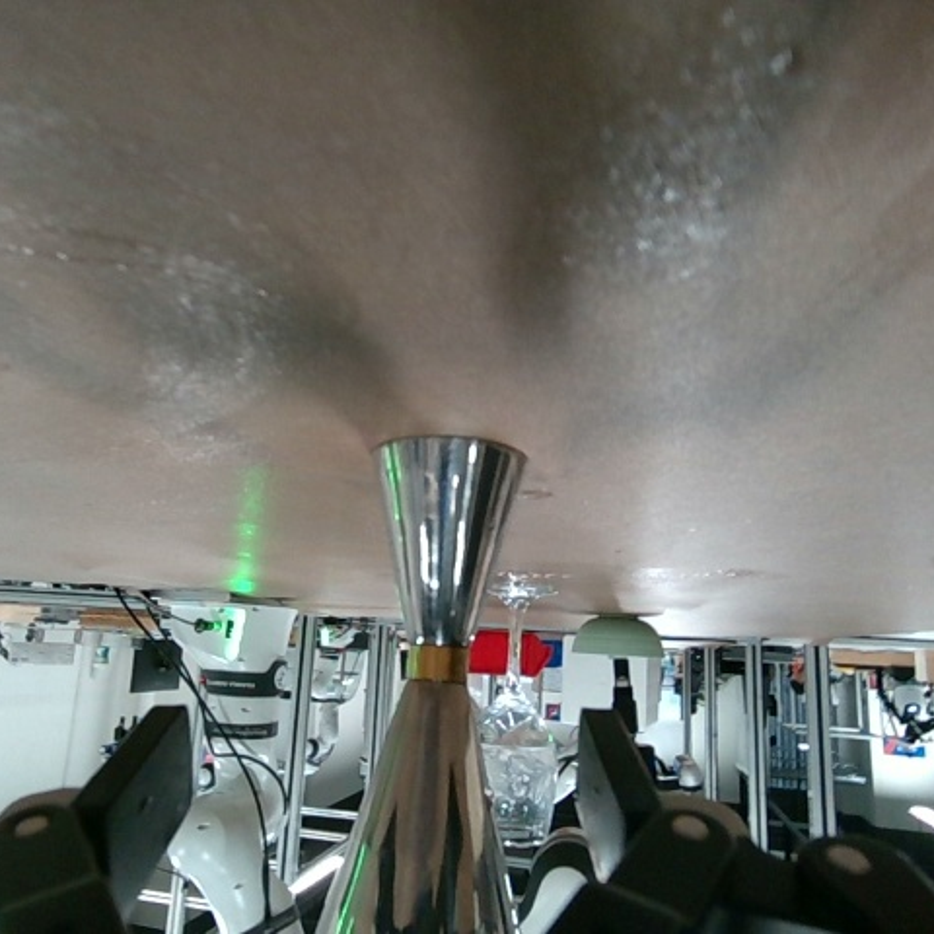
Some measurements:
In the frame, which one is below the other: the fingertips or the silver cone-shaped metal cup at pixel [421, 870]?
The silver cone-shaped metal cup at pixel [421, 870].
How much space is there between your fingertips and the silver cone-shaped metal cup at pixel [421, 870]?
2.3 centimeters.
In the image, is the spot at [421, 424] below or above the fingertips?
Above.
